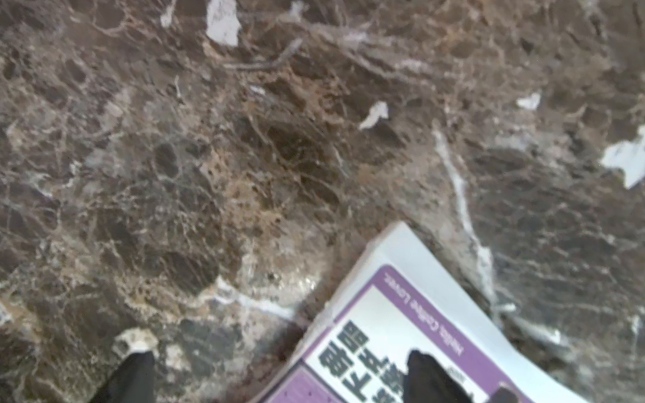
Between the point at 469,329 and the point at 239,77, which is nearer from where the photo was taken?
the point at 239,77

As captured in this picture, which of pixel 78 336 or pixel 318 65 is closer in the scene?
pixel 318 65

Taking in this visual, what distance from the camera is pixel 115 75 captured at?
4.86 inches

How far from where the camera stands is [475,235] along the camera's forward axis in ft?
0.466

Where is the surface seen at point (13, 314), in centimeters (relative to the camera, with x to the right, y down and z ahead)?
(-11.3, 3.8, 14.5)

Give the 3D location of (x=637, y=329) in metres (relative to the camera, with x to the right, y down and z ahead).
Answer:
(0.101, 0.037, 0.153)

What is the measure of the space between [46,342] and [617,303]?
0.197m

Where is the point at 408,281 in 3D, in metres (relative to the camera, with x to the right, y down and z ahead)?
(0.025, 0.022, 0.136)

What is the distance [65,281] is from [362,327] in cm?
10.4

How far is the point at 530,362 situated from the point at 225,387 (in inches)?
4.11

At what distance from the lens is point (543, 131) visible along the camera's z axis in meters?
0.134

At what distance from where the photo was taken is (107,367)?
0.152 m

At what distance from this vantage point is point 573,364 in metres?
0.156

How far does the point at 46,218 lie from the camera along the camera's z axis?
0.136 metres

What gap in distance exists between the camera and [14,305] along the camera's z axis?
144 millimetres

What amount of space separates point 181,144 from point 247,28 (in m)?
0.042

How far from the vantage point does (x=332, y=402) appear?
0.489ft

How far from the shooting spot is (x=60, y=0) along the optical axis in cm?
11.6

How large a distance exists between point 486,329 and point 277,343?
70 millimetres

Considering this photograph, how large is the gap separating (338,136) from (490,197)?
2.04 inches
